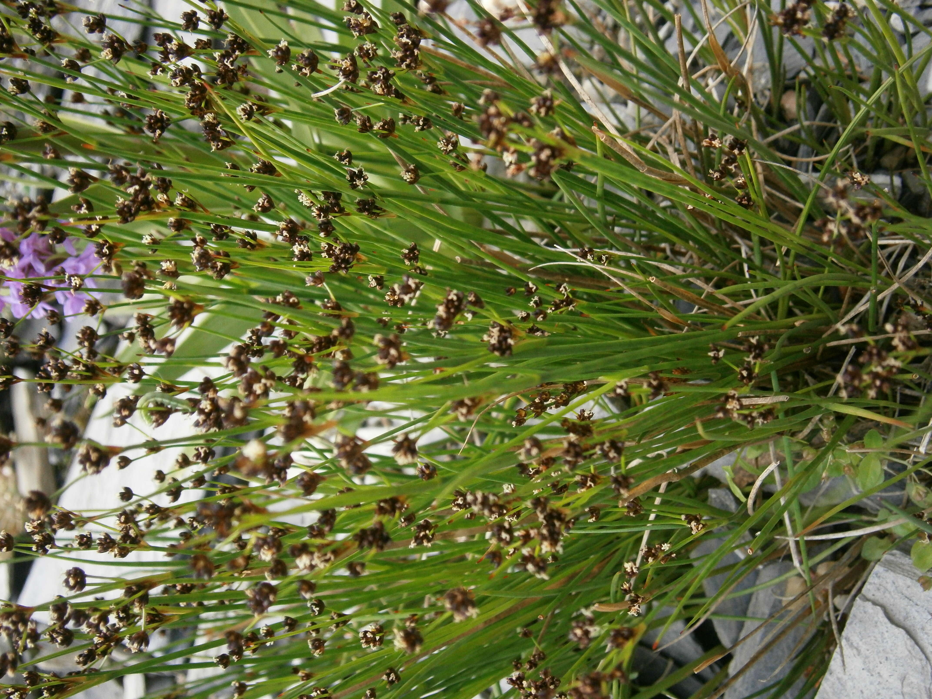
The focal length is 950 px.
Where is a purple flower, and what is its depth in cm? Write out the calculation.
Location: (81, 270)
Edges: (69, 315), (87, 245)
Size in the image = √((87 − 69)² + (315 − 245)²) = 72 px
Real size ≈ 2.2 cm
Distance = focal length × real size / size in the image = 950 × 2.2 / 72 = 29.0 cm
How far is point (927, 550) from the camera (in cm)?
27.1
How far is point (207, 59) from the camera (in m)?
0.26
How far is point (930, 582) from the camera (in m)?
0.28
